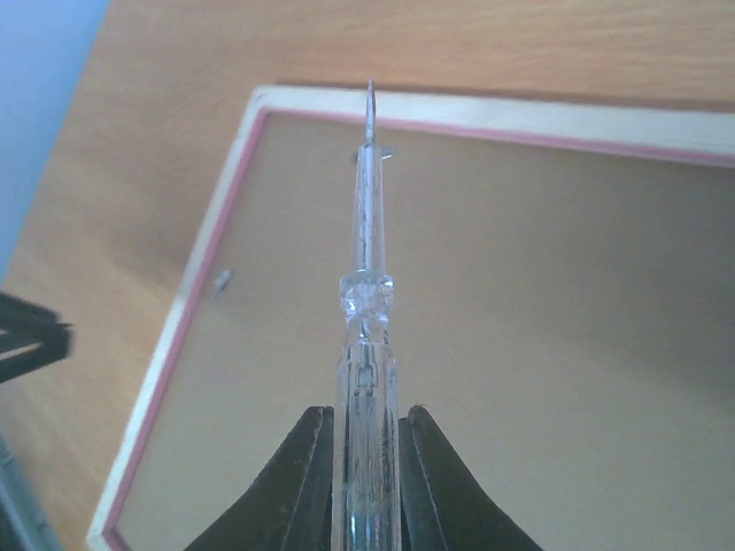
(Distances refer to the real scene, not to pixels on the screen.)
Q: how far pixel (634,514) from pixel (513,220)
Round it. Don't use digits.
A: Twelve centimetres.
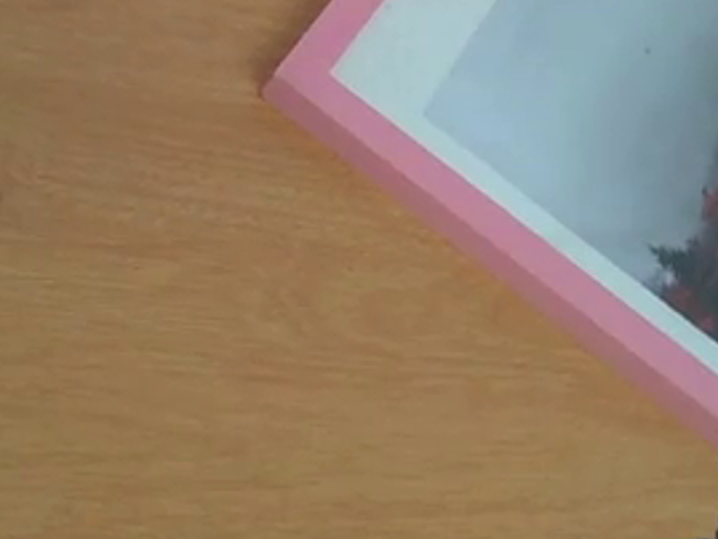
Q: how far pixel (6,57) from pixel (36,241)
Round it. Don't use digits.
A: Nine centimetres.
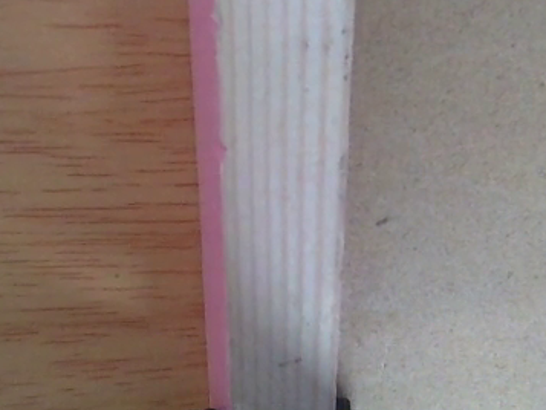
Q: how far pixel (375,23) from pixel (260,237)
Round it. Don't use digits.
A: Four centimetres.
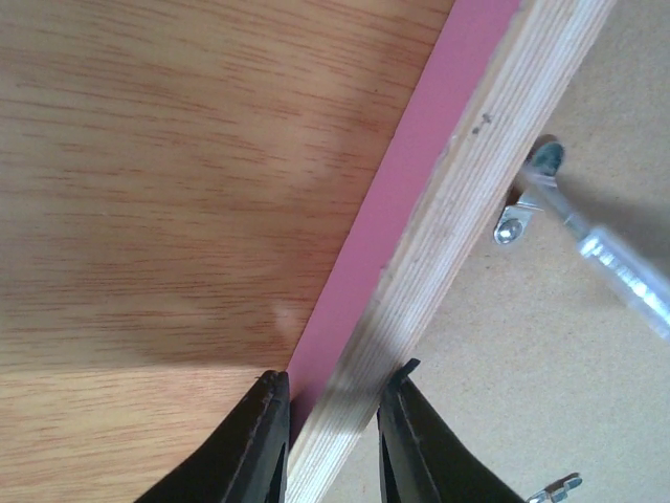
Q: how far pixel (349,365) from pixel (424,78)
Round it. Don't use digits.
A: Six centimetres.
